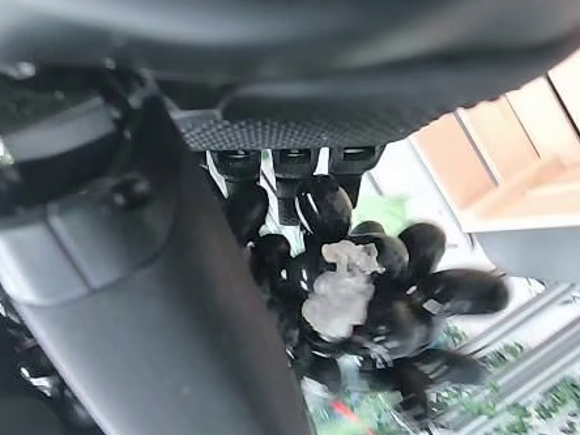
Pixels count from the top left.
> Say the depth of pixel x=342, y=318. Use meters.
Depth: 0.131 m.
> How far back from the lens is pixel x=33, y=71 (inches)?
2.0 in.
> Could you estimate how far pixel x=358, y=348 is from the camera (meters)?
0.129 m or so.
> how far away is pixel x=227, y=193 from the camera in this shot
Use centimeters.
The depth is 14.3 cm.
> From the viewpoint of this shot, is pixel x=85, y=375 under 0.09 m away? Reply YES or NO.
YES
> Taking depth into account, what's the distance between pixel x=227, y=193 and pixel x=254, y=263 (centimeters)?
Looks like 2.7 cm.
